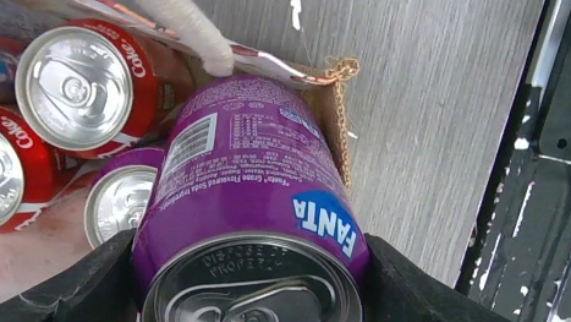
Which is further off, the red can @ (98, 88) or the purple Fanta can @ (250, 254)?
The red can.
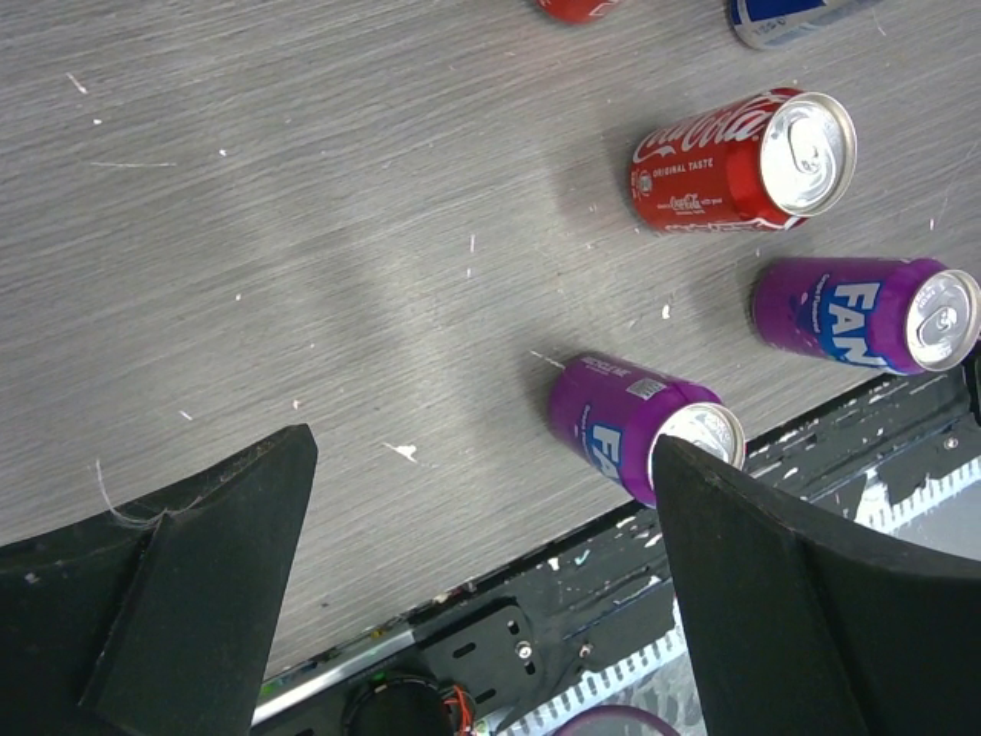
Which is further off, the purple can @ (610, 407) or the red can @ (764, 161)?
The purple can.
